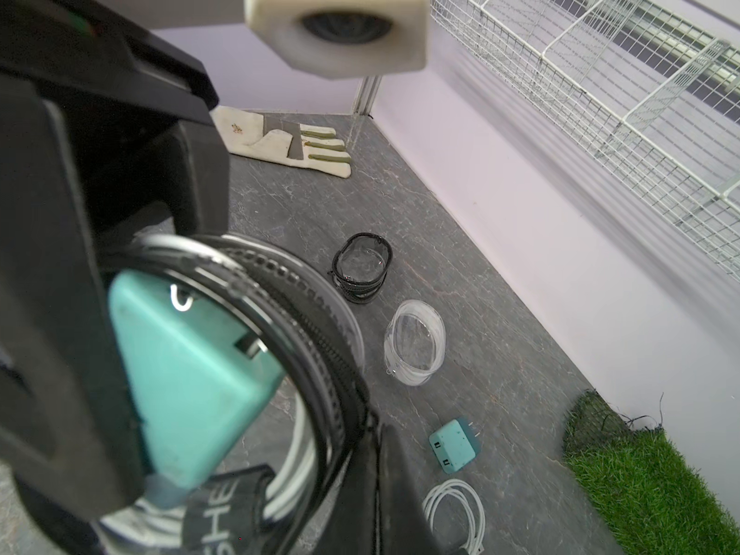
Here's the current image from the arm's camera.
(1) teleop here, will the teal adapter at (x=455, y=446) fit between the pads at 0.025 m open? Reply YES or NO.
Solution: NO.
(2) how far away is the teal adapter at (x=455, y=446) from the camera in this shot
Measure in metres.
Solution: Approximately 0.351 m.
